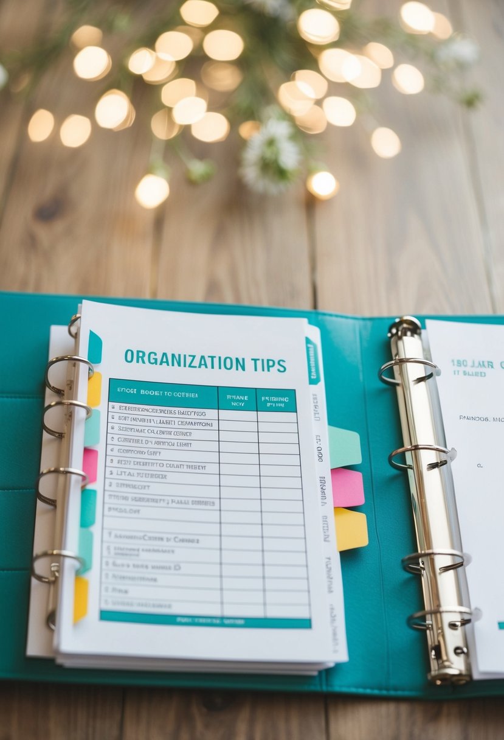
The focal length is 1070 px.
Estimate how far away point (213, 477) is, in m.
0.58
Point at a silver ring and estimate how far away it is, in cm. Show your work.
Location: (422, 447)
Opposite edges: (388, 458), (456, 453)
Size in pixels = √((456 - 388)² + (458 - 453)²) = 68 px
Physical size ≈ 3.8 cm
Depth = focal length × physical size / size in pixels = 1070 × 3.8 / 68 = 59.8 cm
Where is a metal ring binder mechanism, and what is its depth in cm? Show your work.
Location: (431, 509)
Opposite edges: (405, 316), (455, 683)
Size in pixels = √((455 - 405)² + (683 - 316)²) = 370 px
Physical size ≈ 20.3 cm
Depth = focal length × physical size / size in pixels = 1070 × 20.3 / 370 = 58.7 cm
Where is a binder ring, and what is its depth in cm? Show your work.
Location: (429, 552)
Opposite edges: (401, 563), (468, 557)
Size in pixels = √((468 - 401)² + (563 - 557)²) = 67 px
Physical size ≈ 3.6 cm
Depth = focal length × physical size / size in pixels = 1070 × 3.6 / 67 = 57.5 cm
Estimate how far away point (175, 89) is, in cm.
78.4
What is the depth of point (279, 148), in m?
0.71
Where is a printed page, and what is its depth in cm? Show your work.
Location: (202, 493)
Opposite edges: (193, 316), (208, 659)
Size in pixels = √((208 - 193)² + (659 - 316)²) = 343 px
Physical size ≈ 18.6 cm
Depth = focal length × physical size / size in pixels = 1070 × 18.6 / 343 = 58.0 cm
